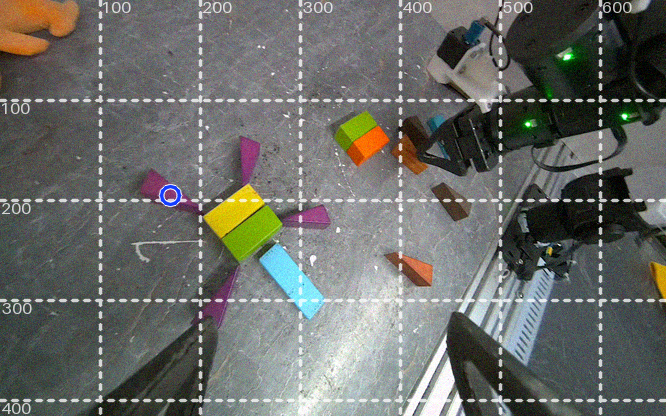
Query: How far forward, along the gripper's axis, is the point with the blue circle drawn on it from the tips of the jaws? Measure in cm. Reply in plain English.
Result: That'd be 15.6 cm.
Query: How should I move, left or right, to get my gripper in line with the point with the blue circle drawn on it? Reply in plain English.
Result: Pretty sure it's left.
